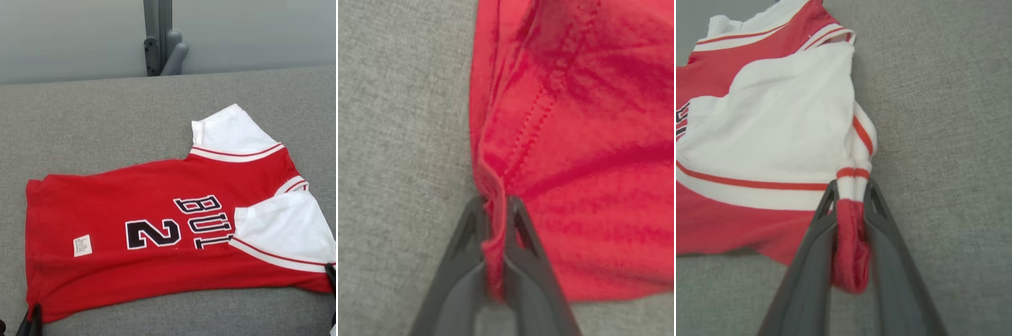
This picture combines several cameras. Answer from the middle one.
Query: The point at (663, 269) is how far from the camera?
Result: Depth: 10.8 centimeters.
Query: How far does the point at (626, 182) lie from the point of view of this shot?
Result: Maybe 11.8 centimeters.
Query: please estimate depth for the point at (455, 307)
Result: Its depth is about 6.6 centimeters.
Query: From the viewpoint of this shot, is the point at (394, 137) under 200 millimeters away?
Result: Yep
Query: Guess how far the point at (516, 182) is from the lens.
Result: Roughly 10.5 centimeters from the viewpoint.
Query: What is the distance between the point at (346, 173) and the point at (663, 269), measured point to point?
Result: 10.0 centimeters or so.
